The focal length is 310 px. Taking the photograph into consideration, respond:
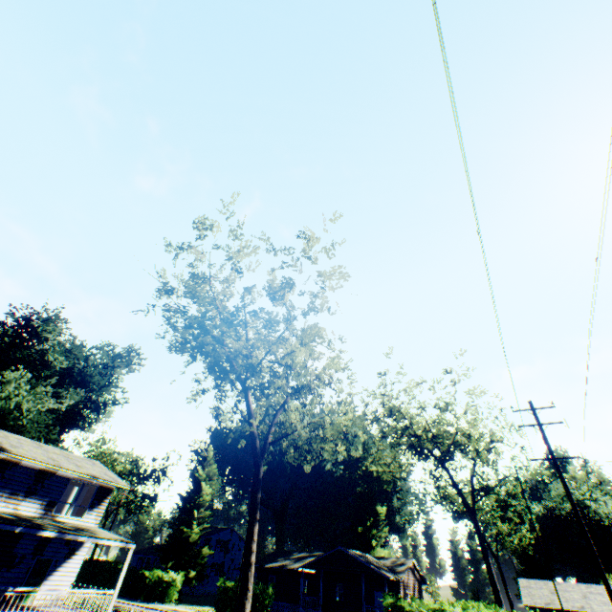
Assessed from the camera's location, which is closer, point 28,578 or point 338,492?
point 28,578

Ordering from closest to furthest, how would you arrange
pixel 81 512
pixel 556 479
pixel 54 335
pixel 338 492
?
1. pixel 81 512
2. pixel 54 335
3. pixel 338 492
4. pixel 556 479

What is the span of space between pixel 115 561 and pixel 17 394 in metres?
53.5

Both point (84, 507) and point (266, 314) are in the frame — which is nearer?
point (266, 314)

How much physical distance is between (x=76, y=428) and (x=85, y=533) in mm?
27324

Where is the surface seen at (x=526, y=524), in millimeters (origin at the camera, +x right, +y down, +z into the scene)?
(41846, 41483, 58094)

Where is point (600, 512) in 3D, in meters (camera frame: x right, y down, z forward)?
(48.98, 34.32, 50.97)

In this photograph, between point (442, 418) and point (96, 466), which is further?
point (442, 418)

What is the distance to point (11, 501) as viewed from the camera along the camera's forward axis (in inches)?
775

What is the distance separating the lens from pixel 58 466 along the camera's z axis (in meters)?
21.2

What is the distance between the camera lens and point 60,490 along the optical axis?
22.0 metres

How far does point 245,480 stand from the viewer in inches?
2544

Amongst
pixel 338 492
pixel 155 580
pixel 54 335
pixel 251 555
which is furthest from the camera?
pixel 338 492

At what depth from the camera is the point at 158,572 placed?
37.5m

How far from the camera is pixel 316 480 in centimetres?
5650

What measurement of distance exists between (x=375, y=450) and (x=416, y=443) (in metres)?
22.1

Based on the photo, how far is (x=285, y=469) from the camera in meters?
60.5

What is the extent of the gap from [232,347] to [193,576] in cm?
4141

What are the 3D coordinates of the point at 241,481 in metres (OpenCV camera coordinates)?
(-13.55, 36.84, 64.25)

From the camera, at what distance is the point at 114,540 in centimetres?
1967

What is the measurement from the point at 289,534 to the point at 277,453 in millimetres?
26699

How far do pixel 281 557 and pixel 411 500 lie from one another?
35498 mm

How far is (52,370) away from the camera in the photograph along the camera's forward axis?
1550 inches
